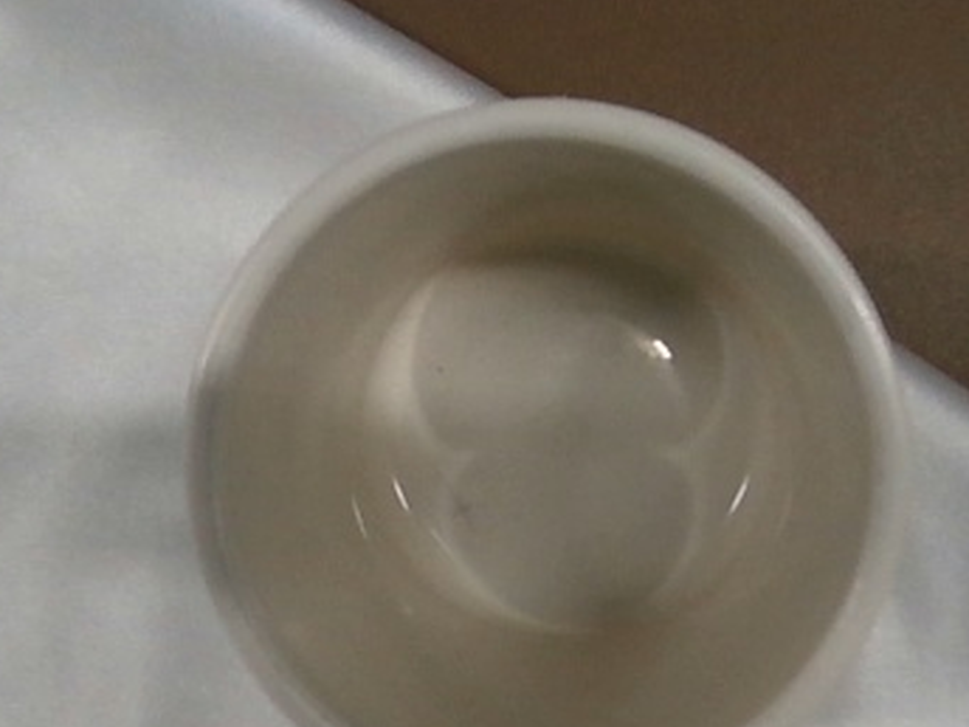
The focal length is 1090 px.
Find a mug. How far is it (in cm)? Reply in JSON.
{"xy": [547, 471], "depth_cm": 22.1}
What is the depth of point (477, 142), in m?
0.198
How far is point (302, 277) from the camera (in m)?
0.192
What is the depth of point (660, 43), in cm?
21.2
